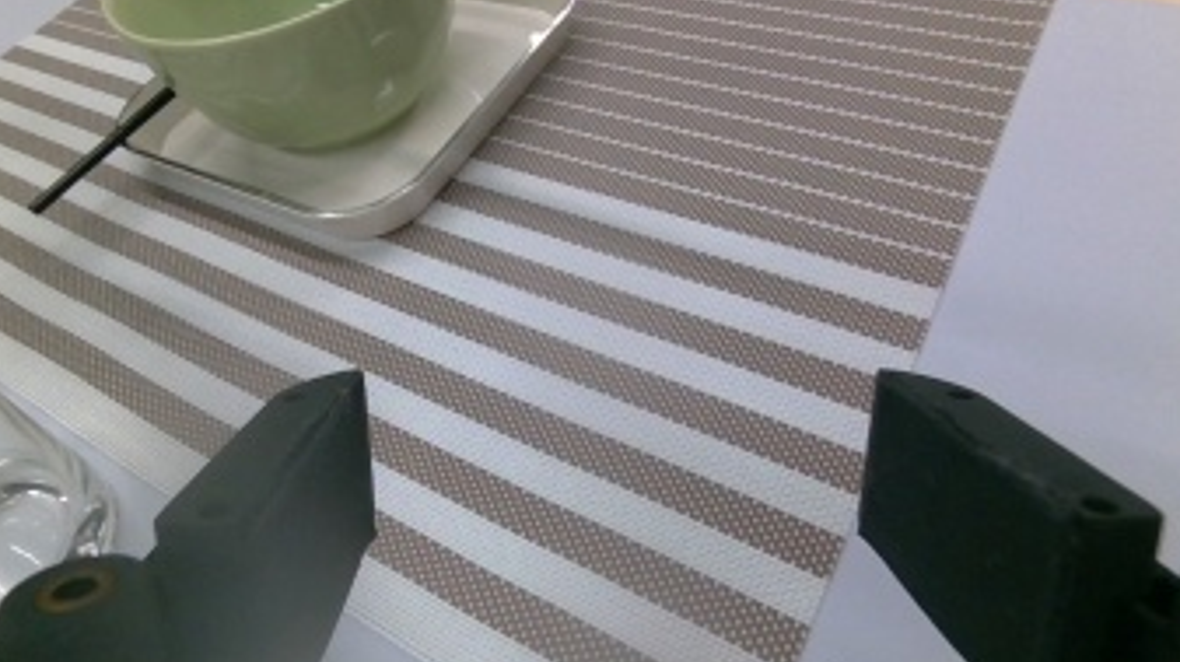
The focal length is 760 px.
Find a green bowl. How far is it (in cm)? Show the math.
Location: (288, 36)
Endpoints: (141, 50), (442, 50)
Apparent span = 442 − 141 = 301 px
Actual span ≈ 9.5 cm
Depth = focal length × actual span / apparent span = 760 × 9.5 / 301 = 24.0 cm
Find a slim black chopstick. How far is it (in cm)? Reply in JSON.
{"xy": [61, 187], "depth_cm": 27.6}
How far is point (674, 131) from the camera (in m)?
0.264
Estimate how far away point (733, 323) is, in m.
0.215
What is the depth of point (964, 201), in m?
0.224
